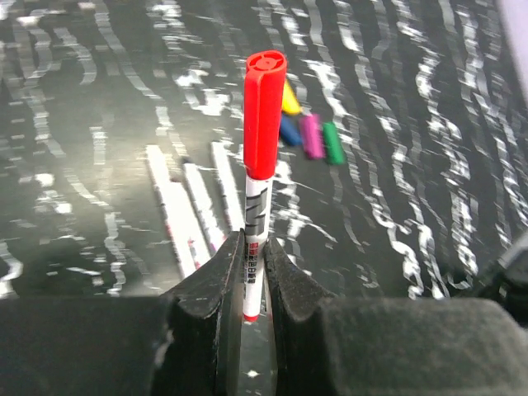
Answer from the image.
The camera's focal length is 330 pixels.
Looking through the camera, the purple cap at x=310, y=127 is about 12 inches away.
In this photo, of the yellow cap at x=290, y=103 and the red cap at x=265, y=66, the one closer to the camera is the red cap.
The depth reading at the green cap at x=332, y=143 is 12 inches.
